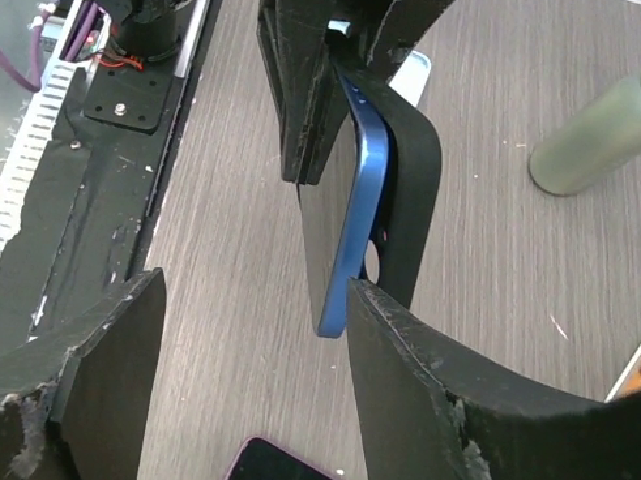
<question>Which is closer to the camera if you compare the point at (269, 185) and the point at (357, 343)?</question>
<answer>point at (357, 343)</answer>
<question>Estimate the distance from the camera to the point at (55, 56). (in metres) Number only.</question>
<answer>0.51</answer>
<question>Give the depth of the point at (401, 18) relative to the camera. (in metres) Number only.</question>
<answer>0.20</answer>
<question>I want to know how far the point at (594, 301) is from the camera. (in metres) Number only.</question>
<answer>0.55</answer>
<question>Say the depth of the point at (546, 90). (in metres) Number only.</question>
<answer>0.63</answer>
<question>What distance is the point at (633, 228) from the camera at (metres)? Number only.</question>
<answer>0.59</answer>
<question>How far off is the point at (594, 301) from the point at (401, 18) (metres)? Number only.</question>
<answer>0.44</answer>
